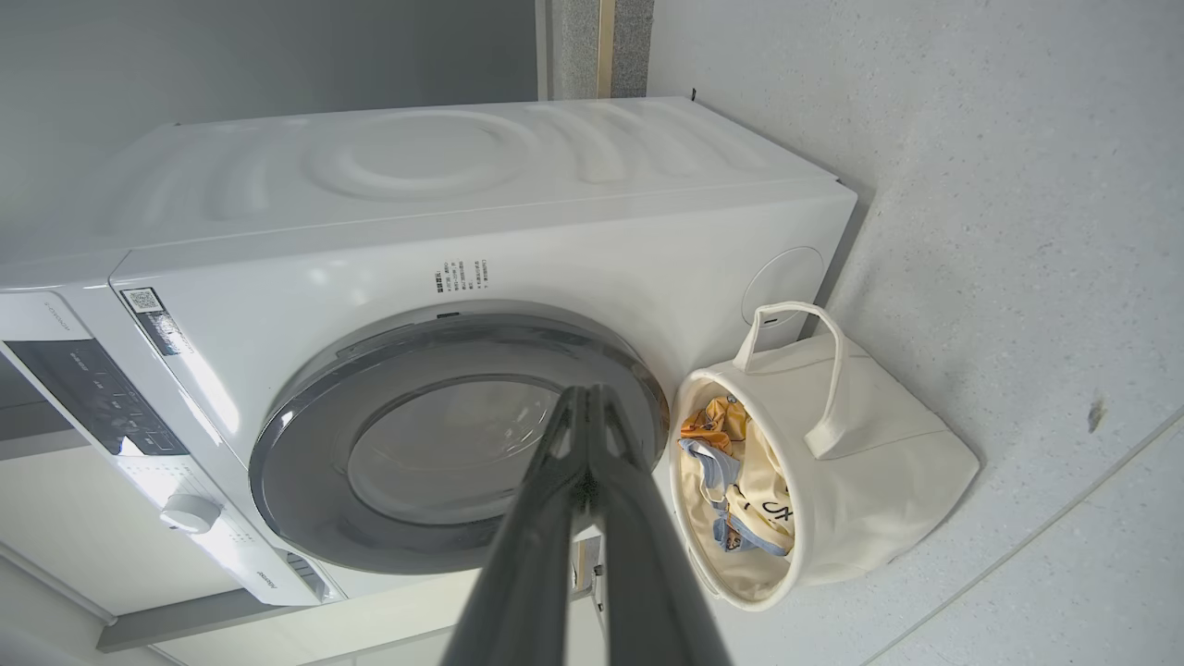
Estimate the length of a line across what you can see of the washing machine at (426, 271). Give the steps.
Physical span ≈ 65.3 cm
Endpoints: (415, 109), (449, 572)
Apparent span = √((449 - 415)² + (572 - 109)²) = 464 px
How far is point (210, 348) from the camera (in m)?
0.39
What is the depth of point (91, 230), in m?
0.38
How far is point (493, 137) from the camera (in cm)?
59.1
